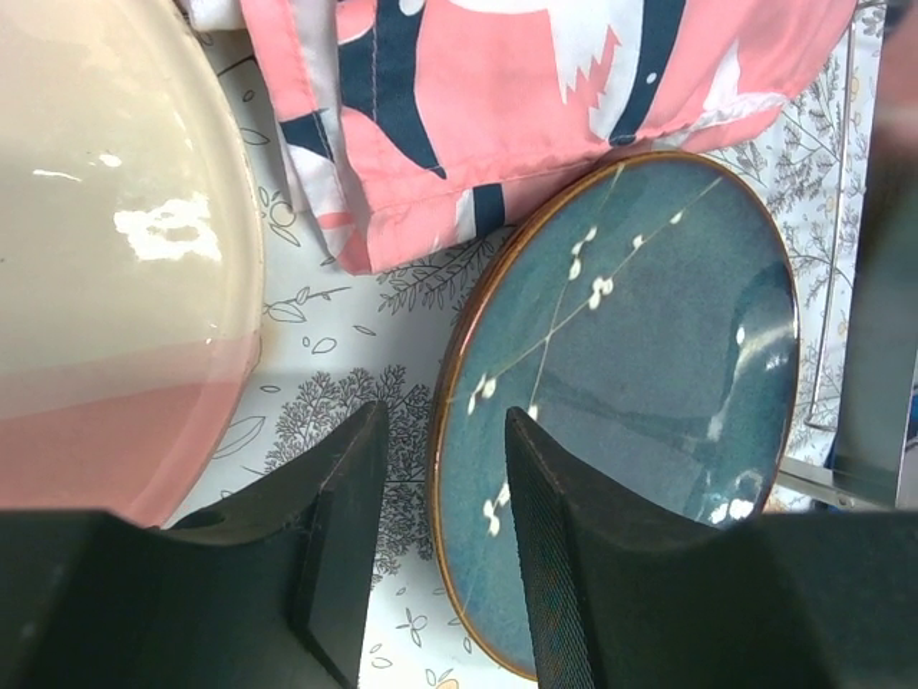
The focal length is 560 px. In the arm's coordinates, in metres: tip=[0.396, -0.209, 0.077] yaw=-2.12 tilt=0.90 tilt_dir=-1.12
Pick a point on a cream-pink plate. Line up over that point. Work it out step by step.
Cream-pink plate: at (132, 261)
Spot straight below the gripper: (354, 381)
Gap right in the picture ≈ -0.066 m
Gap up in the picture ≈ 0.041 m
Picture right, in the arm's axes = (cos(yaw), sin(yaw)) = (cos(-2.12), sin(-2.12)) = (-0.522, -0.853)
Picture up, in the arm's axes = (-sin(yaw), cos(yaw)) = (0.853, -0.522)
Move = gap right · picture right + gap up · picture up = -0.066 · (-0.522, -0.853) + 0.041 · (0.853, -0.522) = (0.069, 0.035) m
Target = tip + move = (0.396, -0.209) + (0.069, 0.035) = (0.465, -0.174) m
Distance to move = √(0.069² + 0.035²) = 0.077 m
Lined up to begin with (within 0.02 m)? 0.077 ≥ 0.02, so no
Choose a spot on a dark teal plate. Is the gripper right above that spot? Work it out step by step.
Dark teal plate: at (641, 330)
Spot straight below the gripper: (354, 381)
Gap right in the picture ≈ 0.131 m
Gap up in the picture ≈ 0.010 m
Picture right, in the arm's axes = (cos(yaw), sin(yaw)) = (cos(-2.12), sin(-2.12)) = (-0.522, -0.853)
Picture up, in the arm's axes = (-sin(yaw), cos(yaw)) = (0.853, -0.522)
Move = gap right · picture right + gap up · picture up = 0.131 · (-0.522, -0.853) + 0.010 · (0.853, -0.522) = (-0.060, -0.117) m
Target = tip + move = (0.396, -0.209) + (-0.060, -0.117) = (0.336, -0.326) m
Distance to move = √((-0.060)² + (-0.117)²) = 0.131 m
Lined up (within 0.02 m)? 0.131 ≥ 0.02, so no
